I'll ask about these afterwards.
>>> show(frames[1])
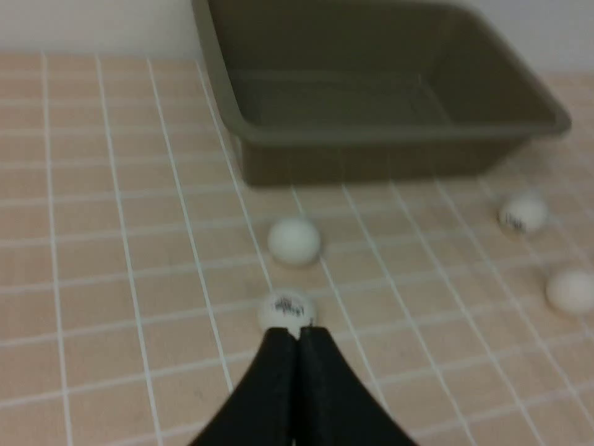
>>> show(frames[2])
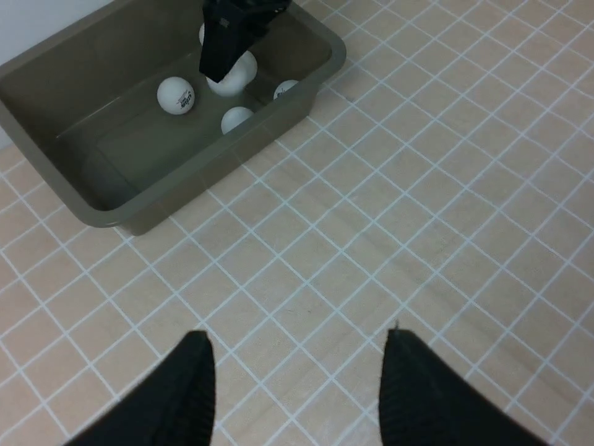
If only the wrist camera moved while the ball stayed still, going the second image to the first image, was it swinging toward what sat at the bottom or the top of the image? The top
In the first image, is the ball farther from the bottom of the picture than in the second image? No
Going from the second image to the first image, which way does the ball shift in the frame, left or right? Right
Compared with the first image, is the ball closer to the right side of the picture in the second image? No
